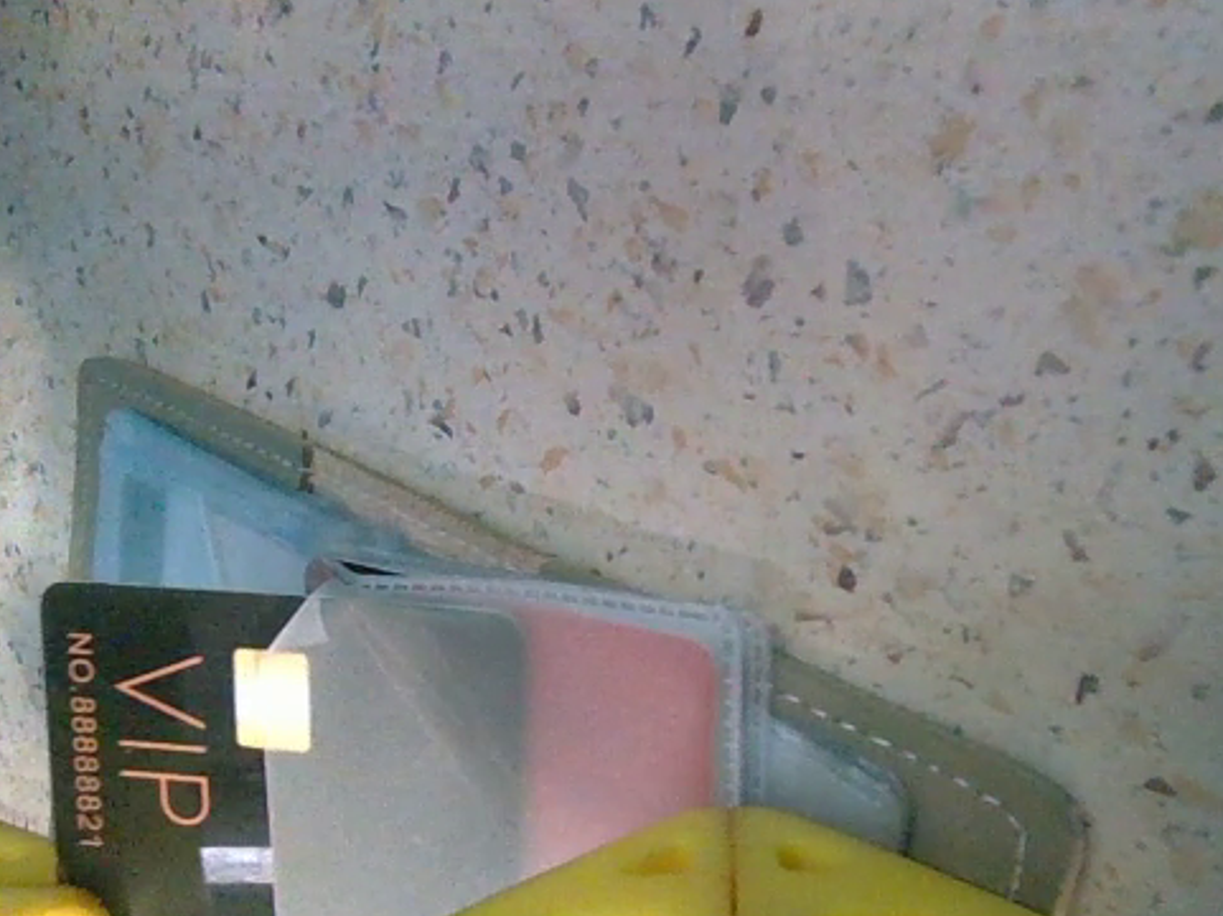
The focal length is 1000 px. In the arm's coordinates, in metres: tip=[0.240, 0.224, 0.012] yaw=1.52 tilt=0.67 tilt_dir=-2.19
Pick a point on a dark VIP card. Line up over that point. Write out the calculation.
Dark VIP card: pixel (148, 751)
Spot straight below the gripper: (768, 838)
Gap right in the image ≈ -0.061 m
Gap up in the image ≈ 0.006 m
Image right, in the arm's axes = (cos(yaw), sin(yaw)) = (cos(1.52), sin(1.52)) = (0.051, 0.999)
Image up, in the arm's axes = (-sin(yaw), cos(yaw)) = (-0.999, 0.051)
Move = gap right * image right + gap up * image up = -0.061 * (0.051, 0.999) + 0.006 * (-0.999, 0.051) = (-0.009, -0.061) m
Target = tip + move = (0.240, 0.224) + (-0.009, -0.061) = (0.231, 0.163) m
Distance to move = sqrt((-0.009)^2 + (-0.061)^2) = 0.062 m
Lined up already (within 0.02 m)? 0.062 >= 0.02, so no
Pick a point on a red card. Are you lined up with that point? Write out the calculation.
Red card: pixel (631, 723)
Spot straight below the gripper: (768, 838)
Gap right in the image ≈ -0.011 m
Gap up in the image ≈ 0.012 m
Image right, in the arm's axes = (cos(yaw), sin(yaw)) = (cos(1.52), sin(1.52)) = (0.051, 0.999)
Image up, in the arm's axes = (-sin(yaw), cos(yaw)) = (-0.999, 0.051)
Move = gap right * image right + gap up * image up = -0.011 * (0.051, 0.999) + 0.012 * (-0.999, 0.051) = (-0.013, -0.010) m
Target = tip + move = (0.240, 0.224) + (-0.013, -0.010) = (0.227, 0.214) m
Distance to move = sqrt((-0.013)^2 + (-0.010)^2) = 0.016 m
Lined up (within 0.02 m)? 0.016 < 0.02, so yes
